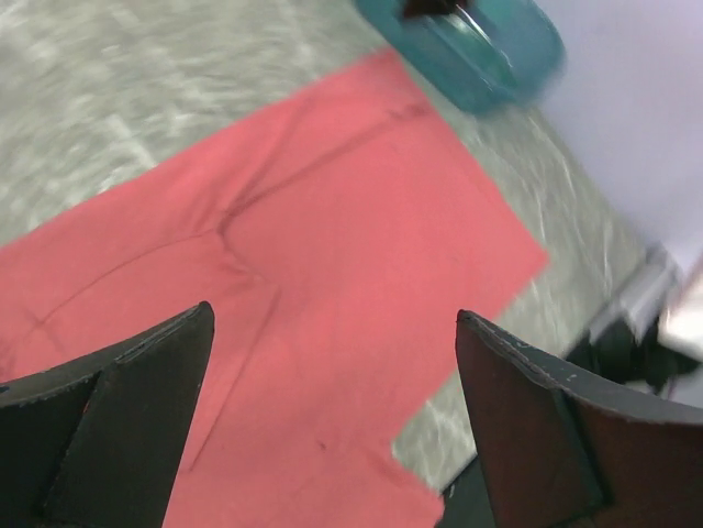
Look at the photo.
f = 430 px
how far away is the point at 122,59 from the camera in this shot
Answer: 19.2 inches
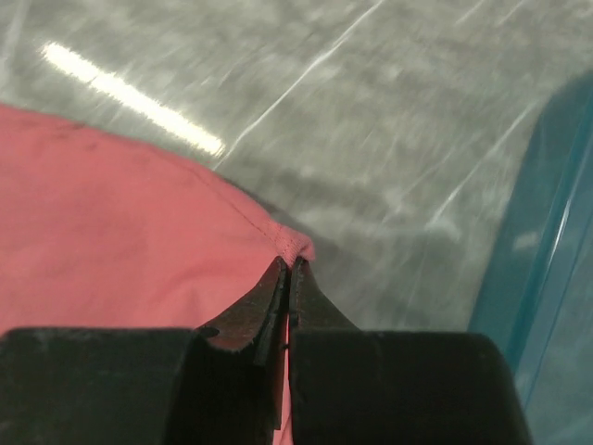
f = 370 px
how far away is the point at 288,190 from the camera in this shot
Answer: 8.7 inches
